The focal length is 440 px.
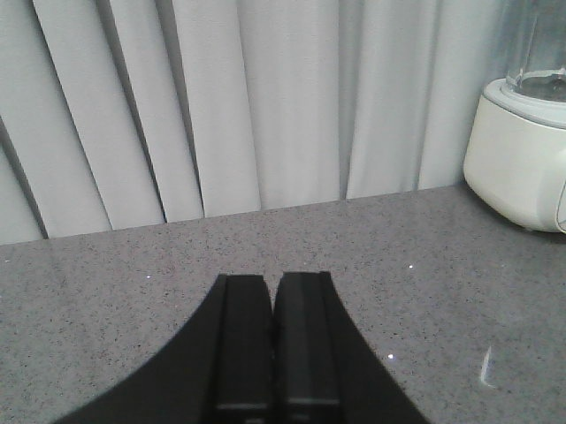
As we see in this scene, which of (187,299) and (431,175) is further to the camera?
(431,175)

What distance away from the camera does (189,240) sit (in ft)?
2.140

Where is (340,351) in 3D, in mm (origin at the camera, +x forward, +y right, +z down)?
(82, 13, 30)

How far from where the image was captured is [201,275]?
586 mm

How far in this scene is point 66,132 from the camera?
595mm

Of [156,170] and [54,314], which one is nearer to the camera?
[54,314]

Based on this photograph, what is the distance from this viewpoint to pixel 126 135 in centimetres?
60.9

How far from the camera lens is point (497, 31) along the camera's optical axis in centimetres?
59.9

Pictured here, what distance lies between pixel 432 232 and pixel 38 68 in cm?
57.3

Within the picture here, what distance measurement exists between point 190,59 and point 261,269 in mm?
292

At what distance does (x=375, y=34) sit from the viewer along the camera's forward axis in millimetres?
590

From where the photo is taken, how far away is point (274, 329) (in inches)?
3.61

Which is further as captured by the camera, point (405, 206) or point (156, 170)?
point (405, 206)

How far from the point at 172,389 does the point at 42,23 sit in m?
0.573

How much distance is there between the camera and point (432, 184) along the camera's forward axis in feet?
2.412

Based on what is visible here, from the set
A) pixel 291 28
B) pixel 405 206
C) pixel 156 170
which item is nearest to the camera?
pixel 291 28

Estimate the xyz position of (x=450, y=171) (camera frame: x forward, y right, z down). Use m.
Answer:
(0.723, 0.292, -0.038)

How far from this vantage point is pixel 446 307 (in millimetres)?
512

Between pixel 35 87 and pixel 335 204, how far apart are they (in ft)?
1.508

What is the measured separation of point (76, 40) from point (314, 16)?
299mm

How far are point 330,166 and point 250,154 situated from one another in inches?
5.09

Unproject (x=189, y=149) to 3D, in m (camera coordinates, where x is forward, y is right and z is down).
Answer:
(0.641, -0.123, -0.066)

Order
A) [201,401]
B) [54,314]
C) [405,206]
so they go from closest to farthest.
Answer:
[201,401], [54,314], [405,206]
